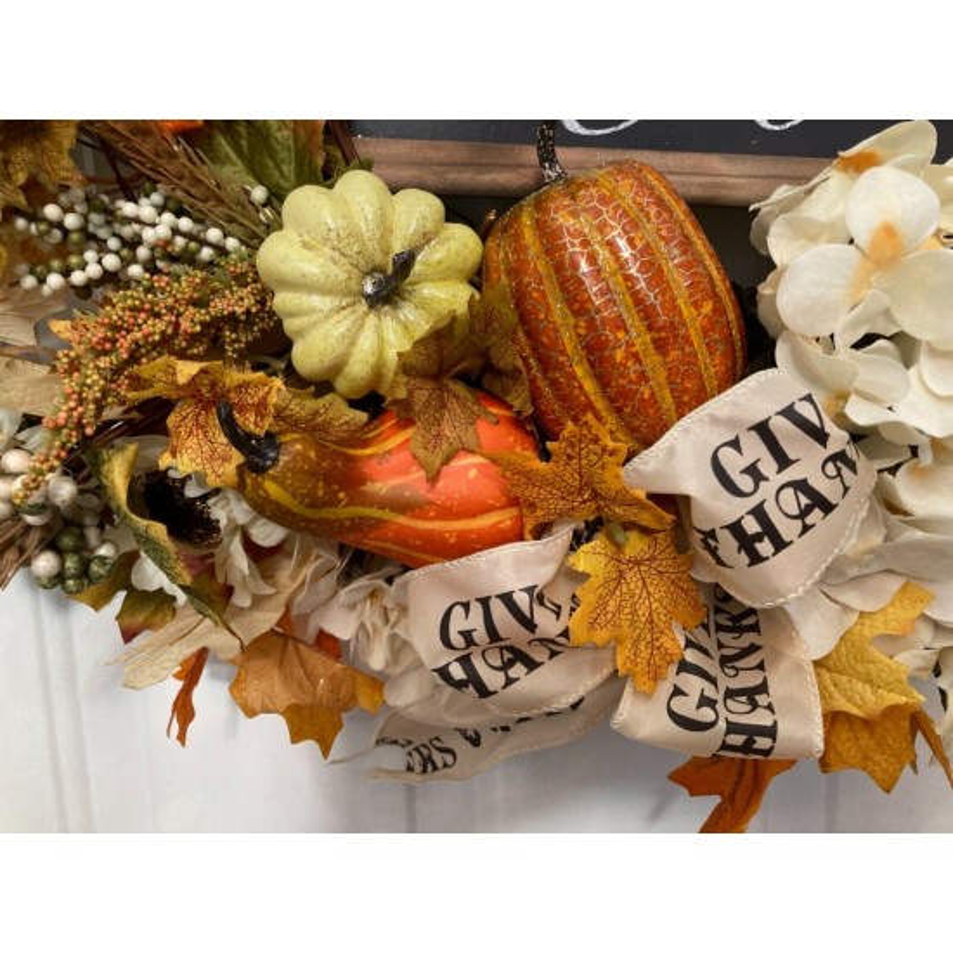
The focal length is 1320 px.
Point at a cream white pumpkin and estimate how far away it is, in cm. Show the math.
Location: (364, 278)
Edge pixels: (291, 361), (435, 196)
Span in the image = sqrt((435 - 291)^2 + (361 - 196)^2) = 219 px
Real span ≈ 8.4 cm
Distance from the camera = focal length * real span / span in the image = 1320 * 8.4 / 219 = 50.6 cm
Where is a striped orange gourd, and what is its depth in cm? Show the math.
Location: (615, 298)
Edge pixels: (543, 129), (674, 420)
Span in the image = sqrt((674 - 543)^2 + (420 - 129)^2) = 319 px
Real span ≈ 12.4 cm
Distance from the camera = focal length * real span / span in the image = 1320 * 12.4 / 319 = 51.3 cm
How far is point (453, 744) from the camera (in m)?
0.620
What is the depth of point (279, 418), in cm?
49.6
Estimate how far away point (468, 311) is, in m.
0.505
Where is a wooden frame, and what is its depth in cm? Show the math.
Location: (524, 168)
Edge pixels: (361, 155), (822, 168)
Span in the image = sqrt((822 - 361)^2 + (168 - 155)^2) = 461 px
Real span ≈ 19.4 cm
Distance from the camera = focal length * real span / span in the image = 1320 * 19.4 / 461 = 55.5 cm
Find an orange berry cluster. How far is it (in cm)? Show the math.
Location: (146, 340)
Edge pixels: (21, 494), (255, 269)
Span in the image = sqrt((255 - 21)^2 + (494 - 269)^2) = 325 px
Real span ≈ 12.5 cm
Distance from the camera = focal length * real span / span in the image = 1320 * 12.5 / 325 = 50.8 cm
